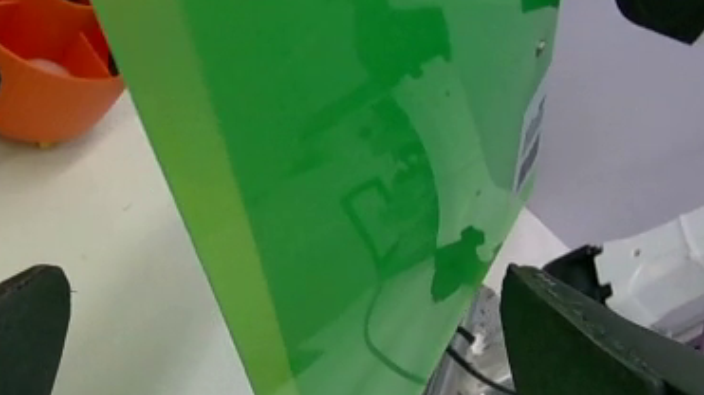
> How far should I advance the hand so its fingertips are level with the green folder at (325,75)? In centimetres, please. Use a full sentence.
The forward offset of the green folder at (325,75) from the gripper's fingertips along the tool axis is 2.7 centimetres.
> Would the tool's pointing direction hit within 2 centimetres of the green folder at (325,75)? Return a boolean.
False
